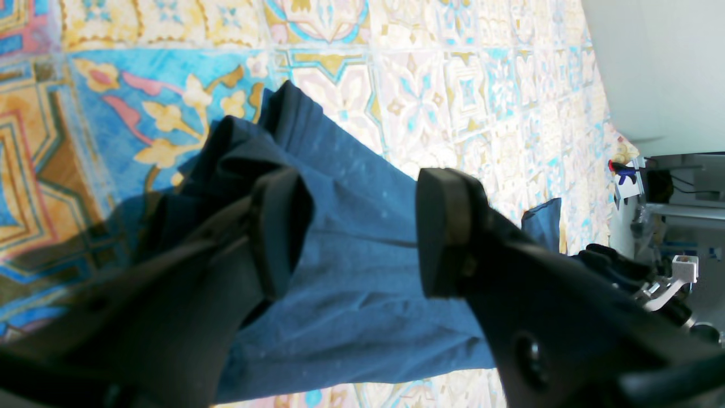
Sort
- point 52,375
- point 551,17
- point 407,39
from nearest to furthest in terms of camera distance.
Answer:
point 52,375 → point 407,39 → point 551,17

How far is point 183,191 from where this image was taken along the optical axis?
0.454 feet

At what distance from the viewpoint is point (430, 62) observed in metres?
0.28

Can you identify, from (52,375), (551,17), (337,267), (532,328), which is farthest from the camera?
(551,17)

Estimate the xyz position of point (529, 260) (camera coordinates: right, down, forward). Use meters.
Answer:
(0.036, 0.012, 0.069)

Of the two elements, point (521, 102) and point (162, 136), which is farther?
point (521, 102)

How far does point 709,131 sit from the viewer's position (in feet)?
2.47

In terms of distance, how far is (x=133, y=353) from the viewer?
0.05 meters

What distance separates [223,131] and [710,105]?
40.75 inches

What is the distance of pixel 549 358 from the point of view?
0.207ft

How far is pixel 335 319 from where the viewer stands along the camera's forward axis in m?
0.18

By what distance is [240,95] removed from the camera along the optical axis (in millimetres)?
162

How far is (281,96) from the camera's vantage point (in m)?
0.17

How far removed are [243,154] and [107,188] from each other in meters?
0.06

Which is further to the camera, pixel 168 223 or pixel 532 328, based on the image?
pixel 168 223

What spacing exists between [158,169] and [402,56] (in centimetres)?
19.7

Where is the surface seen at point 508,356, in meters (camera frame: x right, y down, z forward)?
(0.034, 0.036, 0.075)

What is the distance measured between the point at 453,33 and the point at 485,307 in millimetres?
300

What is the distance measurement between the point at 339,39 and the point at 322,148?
0.08 meters

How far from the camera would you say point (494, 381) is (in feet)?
1.18

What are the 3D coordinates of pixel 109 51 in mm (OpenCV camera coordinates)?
(-107, -65, 126)

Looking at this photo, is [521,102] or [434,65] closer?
[434,65]

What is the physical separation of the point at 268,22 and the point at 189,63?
53 mm
